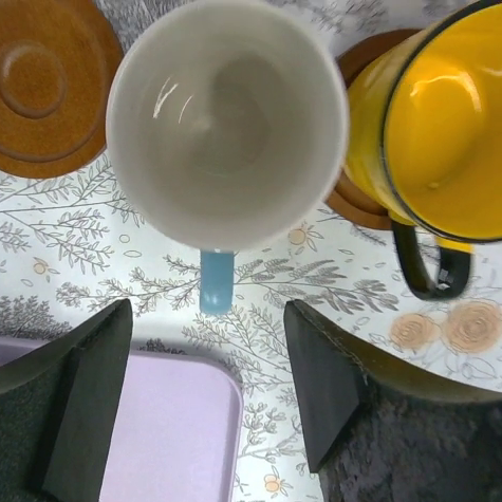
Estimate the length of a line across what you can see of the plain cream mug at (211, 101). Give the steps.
Physical size ≈ 8.1 cm
Edges: (158, 20), (294, 225)
Size in pixels = √((294 − 158)² + (225 − 20)²) = 246 px
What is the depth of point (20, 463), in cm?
6.6
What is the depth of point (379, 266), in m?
0.266
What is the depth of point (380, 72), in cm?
17.1
